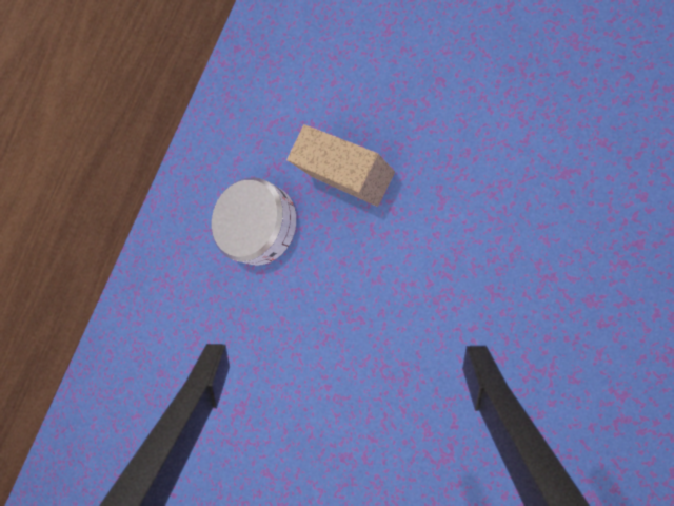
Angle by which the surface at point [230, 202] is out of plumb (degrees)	90
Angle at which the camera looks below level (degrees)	64
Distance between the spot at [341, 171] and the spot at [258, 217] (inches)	3.9
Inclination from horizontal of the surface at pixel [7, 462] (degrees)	90
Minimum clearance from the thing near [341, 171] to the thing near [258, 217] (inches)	1.2
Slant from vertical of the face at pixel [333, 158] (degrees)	90
